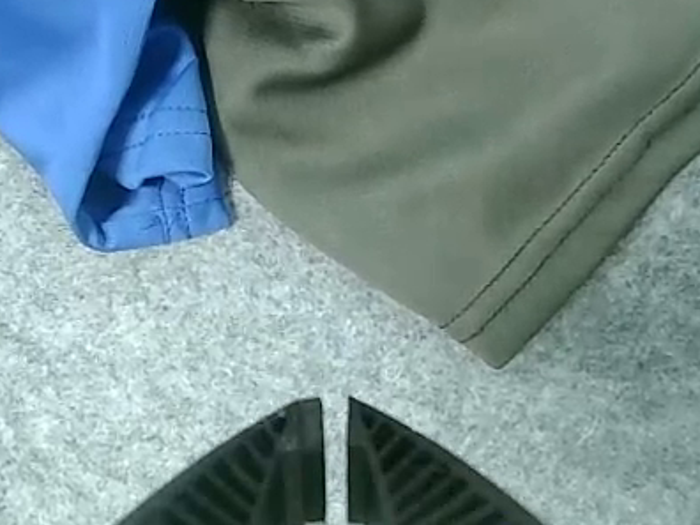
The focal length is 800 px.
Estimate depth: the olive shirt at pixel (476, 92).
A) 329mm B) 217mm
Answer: B
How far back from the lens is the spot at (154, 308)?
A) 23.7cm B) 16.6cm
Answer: A
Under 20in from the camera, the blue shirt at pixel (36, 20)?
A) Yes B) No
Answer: A
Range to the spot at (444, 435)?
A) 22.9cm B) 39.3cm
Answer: A
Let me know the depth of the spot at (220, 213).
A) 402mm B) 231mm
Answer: B
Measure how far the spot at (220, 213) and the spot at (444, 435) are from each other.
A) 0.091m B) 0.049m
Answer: A
